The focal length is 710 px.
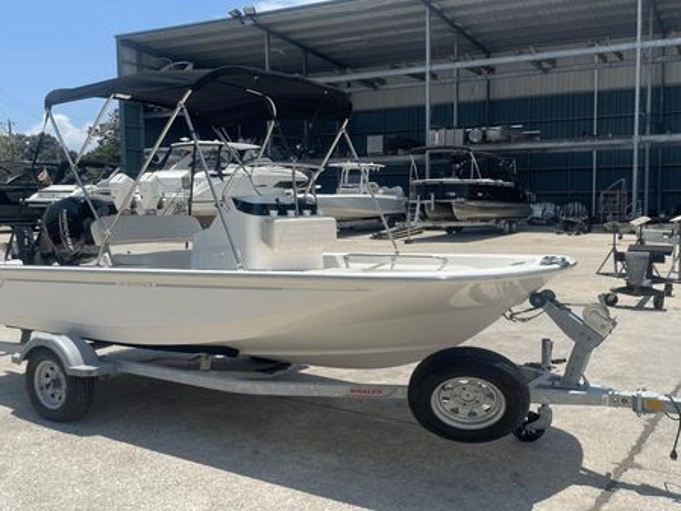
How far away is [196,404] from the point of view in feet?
15.0

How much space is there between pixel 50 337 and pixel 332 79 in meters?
23.1

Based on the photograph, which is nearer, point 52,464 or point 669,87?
point 52,464

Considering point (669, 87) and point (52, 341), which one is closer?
point (52, 341)

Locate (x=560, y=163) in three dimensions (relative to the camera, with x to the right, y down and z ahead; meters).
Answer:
(8.67, -3.65, 27.57)

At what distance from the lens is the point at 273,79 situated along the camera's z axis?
474 cm

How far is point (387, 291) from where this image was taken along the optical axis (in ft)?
10.9

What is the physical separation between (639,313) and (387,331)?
485cm

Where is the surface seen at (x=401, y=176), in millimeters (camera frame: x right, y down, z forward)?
(2723, -3533, 31567)

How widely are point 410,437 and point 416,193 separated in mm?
16074

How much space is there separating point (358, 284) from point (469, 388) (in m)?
0.72

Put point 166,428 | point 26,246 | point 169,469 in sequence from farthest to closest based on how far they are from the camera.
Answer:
point 26,246, point 166,428, point 169,469

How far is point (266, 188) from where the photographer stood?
8.02m

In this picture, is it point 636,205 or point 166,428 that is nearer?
point 166,428

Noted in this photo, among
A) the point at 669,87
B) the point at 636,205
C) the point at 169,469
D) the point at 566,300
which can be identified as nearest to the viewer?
the point at 169,469

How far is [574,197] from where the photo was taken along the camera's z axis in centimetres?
2737

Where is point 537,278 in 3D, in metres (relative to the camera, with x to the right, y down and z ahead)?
(0.99, 0.11, 3.50)

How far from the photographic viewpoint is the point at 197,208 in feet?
32.7

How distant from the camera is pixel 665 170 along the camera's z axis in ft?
85.3

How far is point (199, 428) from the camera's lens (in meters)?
4.09

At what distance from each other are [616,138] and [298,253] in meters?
19.7

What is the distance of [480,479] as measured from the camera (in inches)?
128

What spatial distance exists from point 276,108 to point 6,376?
9.26 ft
